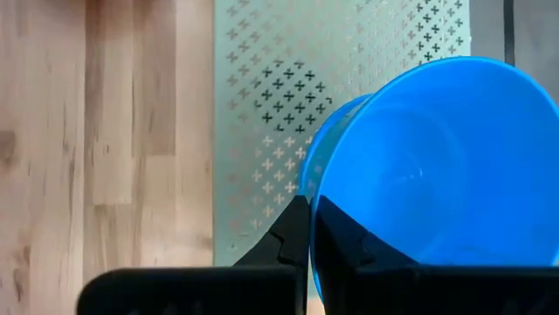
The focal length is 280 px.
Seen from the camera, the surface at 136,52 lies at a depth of 302 millimetres.
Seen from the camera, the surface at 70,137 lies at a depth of 283 millimetres.
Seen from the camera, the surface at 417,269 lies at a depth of 36 millimetres.
